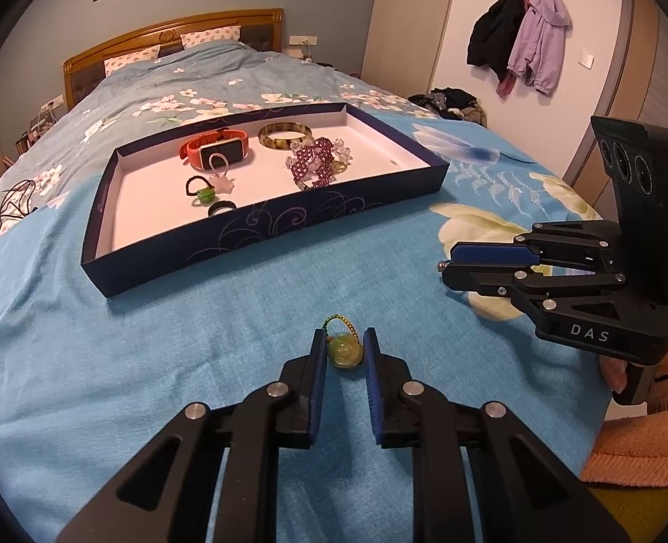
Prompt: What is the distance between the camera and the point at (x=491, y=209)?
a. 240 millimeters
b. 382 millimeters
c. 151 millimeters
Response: a

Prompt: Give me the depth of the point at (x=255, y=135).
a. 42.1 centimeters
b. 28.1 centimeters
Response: b

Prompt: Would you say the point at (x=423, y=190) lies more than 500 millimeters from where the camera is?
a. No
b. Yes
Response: a

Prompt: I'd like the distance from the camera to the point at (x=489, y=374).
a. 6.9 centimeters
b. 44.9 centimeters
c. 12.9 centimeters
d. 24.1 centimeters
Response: c

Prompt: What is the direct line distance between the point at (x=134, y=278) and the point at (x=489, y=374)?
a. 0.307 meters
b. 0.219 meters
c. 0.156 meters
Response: b

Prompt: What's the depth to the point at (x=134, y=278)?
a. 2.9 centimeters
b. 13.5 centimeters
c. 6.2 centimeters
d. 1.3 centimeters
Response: b

